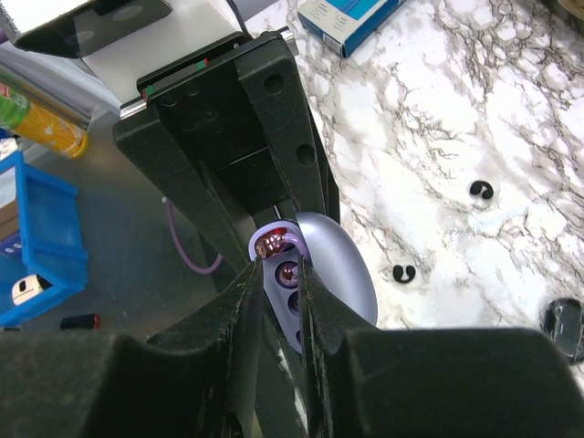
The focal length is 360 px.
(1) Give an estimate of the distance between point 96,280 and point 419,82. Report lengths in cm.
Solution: The distance of point 96,280 from point 419,82 is about 59.4 cm.
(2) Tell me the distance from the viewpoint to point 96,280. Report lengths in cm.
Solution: Looking through the camera, point 96,280 is about 59.5 cm away.
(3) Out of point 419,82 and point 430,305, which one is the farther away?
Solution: Between point 419,82 and point 430,305, the greater distance from the camera belongs to point 419,82.
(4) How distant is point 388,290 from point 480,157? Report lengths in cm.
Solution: A straight line from point 480,157 to point 388,290 would be 20.4 cm long.
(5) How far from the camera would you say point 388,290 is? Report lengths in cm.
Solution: The range from the camera to point 388,290 is 44.1 cm.
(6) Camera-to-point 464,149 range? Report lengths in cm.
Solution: By my estimate, point 464,149 is 45.6 cm from the camera.
